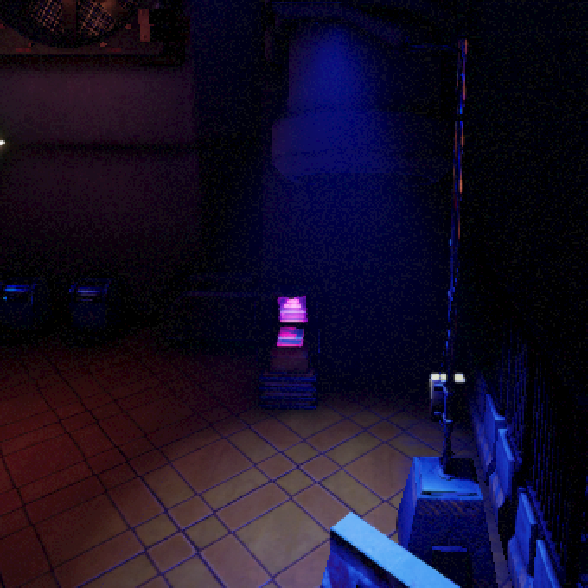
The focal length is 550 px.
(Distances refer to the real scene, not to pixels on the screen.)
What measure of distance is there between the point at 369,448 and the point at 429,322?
100 inches

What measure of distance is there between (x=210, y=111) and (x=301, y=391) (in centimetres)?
660

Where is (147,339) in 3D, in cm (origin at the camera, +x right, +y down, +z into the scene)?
(-309, 87, 1288)

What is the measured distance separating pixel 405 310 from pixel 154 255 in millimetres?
6320

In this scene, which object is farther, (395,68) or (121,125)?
(121,125)

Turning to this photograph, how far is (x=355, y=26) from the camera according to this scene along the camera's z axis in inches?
194

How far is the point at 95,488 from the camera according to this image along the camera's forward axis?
8.47 metres

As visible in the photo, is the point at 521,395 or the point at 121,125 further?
the point at 121,125

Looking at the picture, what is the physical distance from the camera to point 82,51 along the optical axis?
36.3 feet

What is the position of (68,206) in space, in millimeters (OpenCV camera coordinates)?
(-5140, -2123, 13323)

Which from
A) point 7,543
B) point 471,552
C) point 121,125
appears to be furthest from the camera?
point 121,125

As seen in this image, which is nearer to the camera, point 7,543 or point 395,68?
point 395,68

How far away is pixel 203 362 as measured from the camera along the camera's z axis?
11760 mm

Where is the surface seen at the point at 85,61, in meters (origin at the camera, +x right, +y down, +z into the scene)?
(-4.28, -4.86, 11.36)

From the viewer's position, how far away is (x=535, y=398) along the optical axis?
5.94 meters

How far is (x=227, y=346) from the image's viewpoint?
12.3 m

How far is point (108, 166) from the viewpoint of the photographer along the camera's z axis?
12834 millimetres

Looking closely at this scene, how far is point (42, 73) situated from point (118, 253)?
4.34 metres

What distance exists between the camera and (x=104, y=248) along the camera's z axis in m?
13.5

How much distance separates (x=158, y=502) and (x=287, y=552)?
1.97 m

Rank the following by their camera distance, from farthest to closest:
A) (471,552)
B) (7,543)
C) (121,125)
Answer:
(121,125)
(7,543)
(471,552)

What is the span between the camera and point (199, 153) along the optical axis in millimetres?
12455

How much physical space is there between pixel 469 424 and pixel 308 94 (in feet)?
19.3
